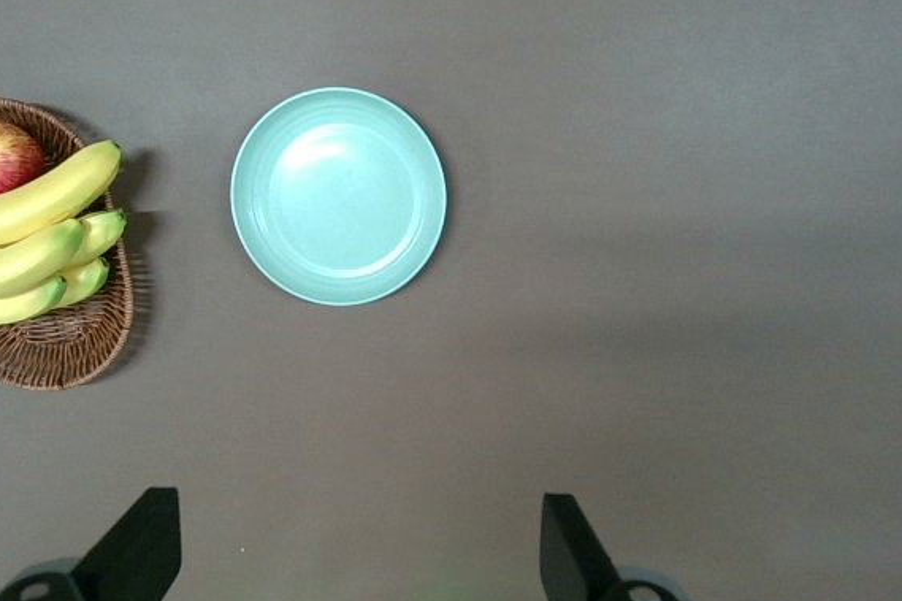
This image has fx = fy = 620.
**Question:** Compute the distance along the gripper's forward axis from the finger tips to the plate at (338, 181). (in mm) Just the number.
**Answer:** 426

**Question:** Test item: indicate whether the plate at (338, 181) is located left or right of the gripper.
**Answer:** left

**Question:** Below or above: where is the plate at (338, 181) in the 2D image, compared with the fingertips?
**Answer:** above

